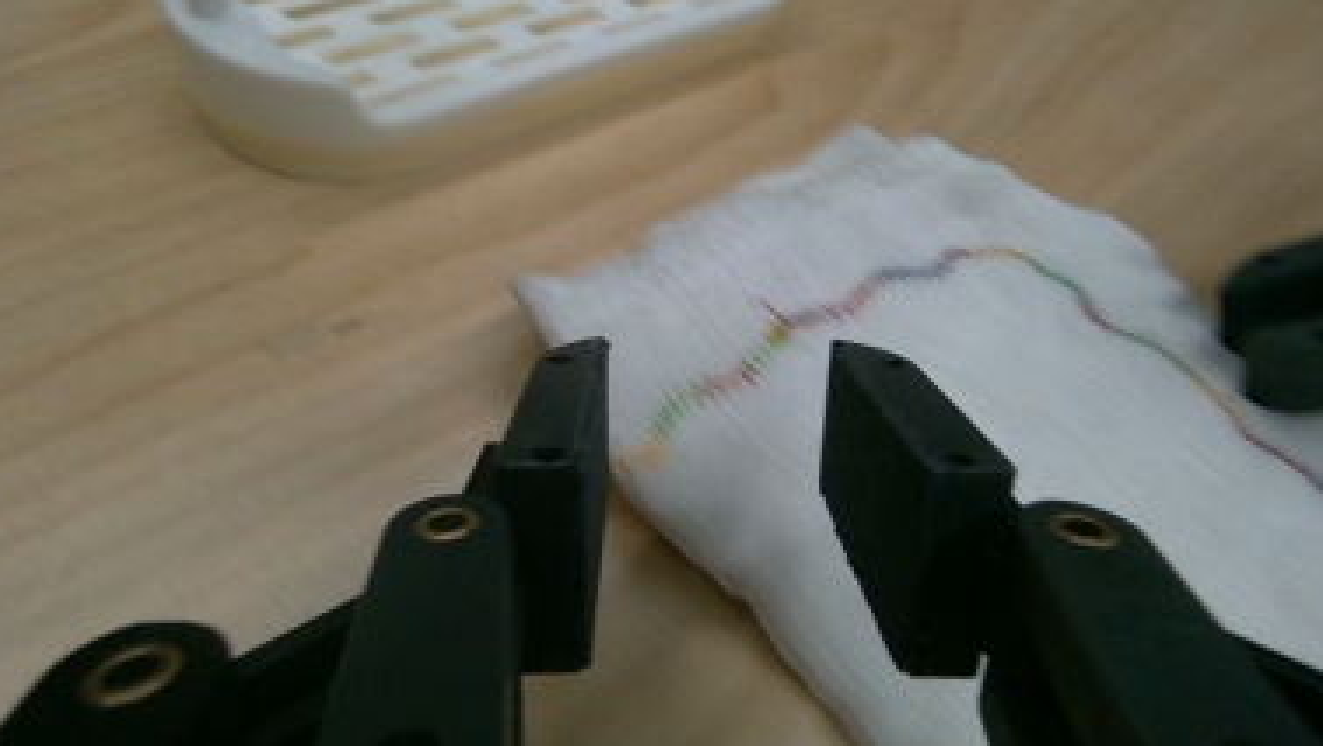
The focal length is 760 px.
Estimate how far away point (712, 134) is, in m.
0.19
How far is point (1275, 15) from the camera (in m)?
0.30
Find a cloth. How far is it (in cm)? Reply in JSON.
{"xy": [985, 397], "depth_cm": 14.1}
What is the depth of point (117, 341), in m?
0.13
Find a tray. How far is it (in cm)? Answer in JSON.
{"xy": [463, 47], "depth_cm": 17.3}
